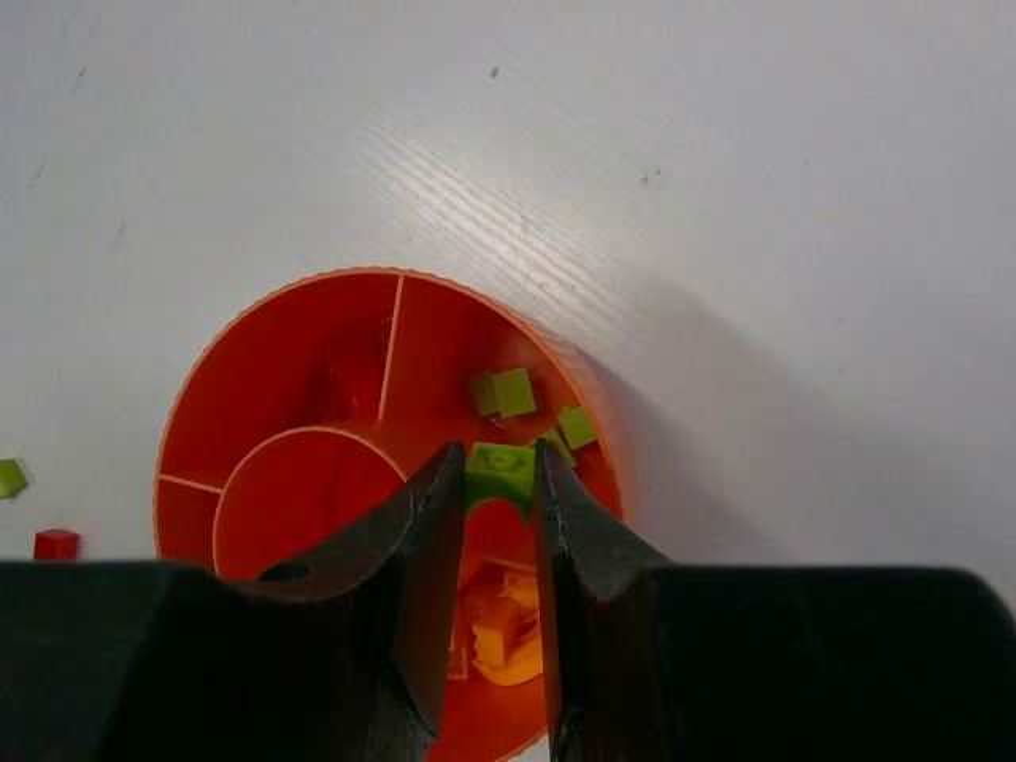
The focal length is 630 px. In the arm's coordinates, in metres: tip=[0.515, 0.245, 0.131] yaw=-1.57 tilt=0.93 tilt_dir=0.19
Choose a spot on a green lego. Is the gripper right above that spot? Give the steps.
Green lego: at (500, 469)
Where the gripper would land: (498, 455)
Offset right in the image ≈ 0.001 m
Offset up in the image ≈ -0.003 m
Image right, in the arm's axes = (cos(yaw), sin(yaw)) = (cos(-1.57), sin(-1.57)) = (0.001, -1.000)
Image up, in the arm's axes = (-sin(yaw), cos(yaw)) = (1.000, 0.001)
Move = offset right × image right + offset up × image up = 0.001 × (0.001, -1.000) + (-0.003) × (1.000, 0.001) = (-0.003, -0.001) m
Goal = tip + move = (0.515, 0.245) + (-0.003, -0.001) = (0.512, 0.244) m
Length of the move = √((-0.003)² + (-0.001)²) = 0.003 m
Lined up (within 0.02 m)? 0.003 < 0.02, so yes
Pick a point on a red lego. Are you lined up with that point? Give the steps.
Red lego: at (56, 543)
Where the gripper would land: (498, 455)
Offset right in the image ≈ -0.267 m
Offset up in the image ≈ -0.062 m
Image right, in the arm's axes = (cos(yaw), sin(yaw)) = (cos(-1.57), sin(-1.57)) = (0.001, -1.000)
Image up, in the arm's axes = (-sin(yaw), cos(yaw)) = (1.000, 0.001)
Move = offset right × image right + offset up × image up = -0.267 × (0.001, -1.000) + (-0.062) × (1.000, 0.001) = (-0.062, 0.267) m
Goal = tip + move = (0.515, 0.245) + (-0.062, 0.267) = (0.453, 0.512) m
Length of the move = √((-0.062)² + 0.267²) = 0.274 m
Lined up (within 0.02 m)? 0.274 ≥ 0.02, so no
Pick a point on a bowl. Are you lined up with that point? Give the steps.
Bowl: at (256, 342)
Where the gripper would land: (498, 455)
Offset right in the image ≈ -0.089 m
Offset up in the image ≈ 0.031 m
Image right, in the arm's axes = (cos(yaw), sin(yaw)) = (cos(-1.57), sin(-1.57)) = (0.001, -1.000)
Image up, in the arm's axes = (-sin(yaw), cos(yaw)) = (1.000, 0.001)
Move = offset right × image right + offset up × image up = -0.089 × (0.001, -1.000) + 0.031 × (1.000, 0.001) = (0.031, 0.089) m
Goal = tip + move = (0.515, 0.245) + (0.031, 0.089) = (0.546, 0.334) m
Length of the move = √(0.031² + 0.089²) = 0.094 m
Lined up (within 0.02 m)? 0.094 ≥ 0.02, so no
